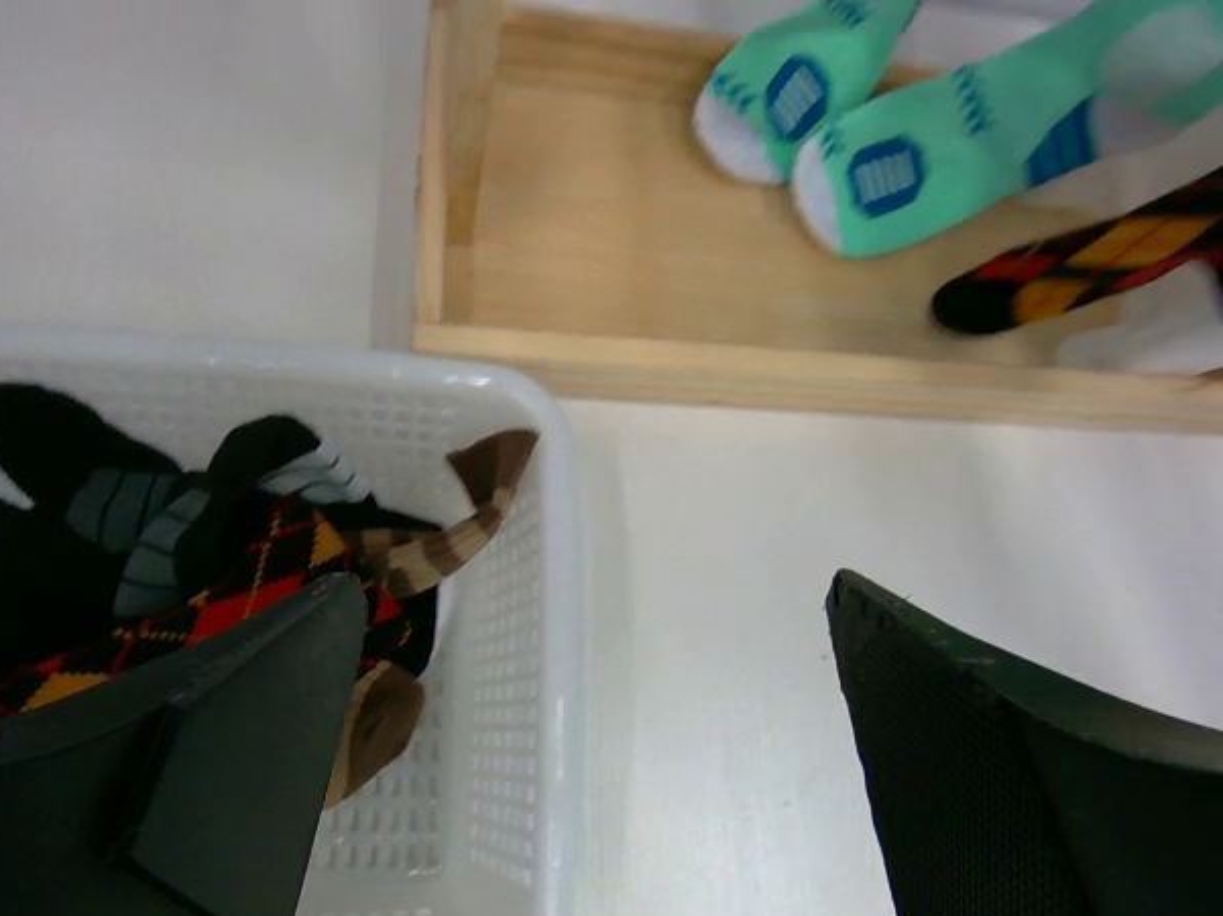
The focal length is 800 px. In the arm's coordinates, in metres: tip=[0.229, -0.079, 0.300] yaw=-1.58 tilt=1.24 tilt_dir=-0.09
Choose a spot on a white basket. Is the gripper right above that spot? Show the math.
White basket: pixel (534, 674)
Spot straight below the gripper: (475, 710)
Gap right in the image ≈ 0.019 m
Gap up in the image ≈ 0.010 m
Image right, in the arm's axes = (cos(yaw), sin(yaw)) = (cos(-1.58), sin(-1.58)) = (-0.009, -1.000)
Image up, in the arm's axes = (-sin(yaw), cos(yaw)) = (1.000, -0.009)
Move = gap right × image right + gap up × image up = 0.019 × (-0.009, -1.000) + 0.010 × (1.000, -0.009) = (0.010, -0.019) m
New position = tip + move = (0.229, -0.079) + (0.010, -0.019) = (0.239, -0.098) m
Distance to move = √(0.010² + (-0.019)²) = 0.021 m
Lined up (within 0.02 m)? 0.021 ≥ 0.02, so no
